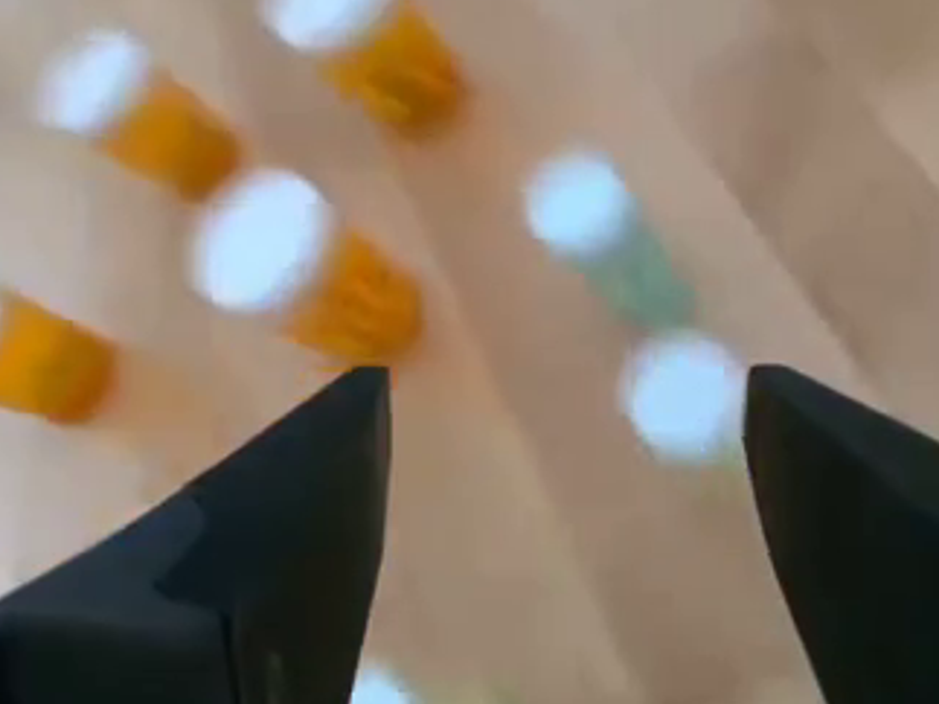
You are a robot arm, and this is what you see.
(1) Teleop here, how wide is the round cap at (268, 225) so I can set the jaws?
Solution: 4.6 cm
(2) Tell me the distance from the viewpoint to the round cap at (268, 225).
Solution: 28.6 cm
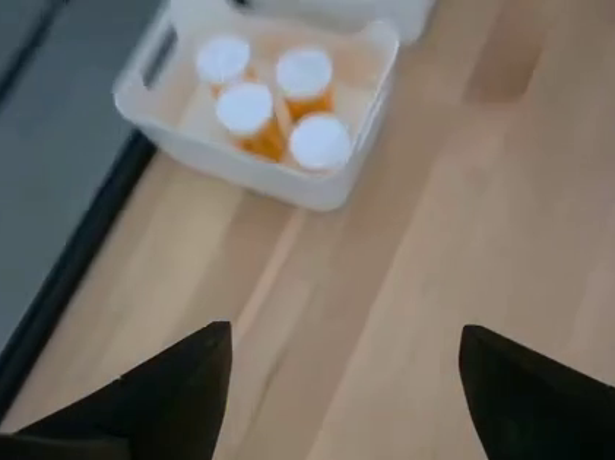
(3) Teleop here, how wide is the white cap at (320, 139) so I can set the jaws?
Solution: 4.3 cm
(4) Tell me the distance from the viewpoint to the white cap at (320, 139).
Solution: 33.1 cm
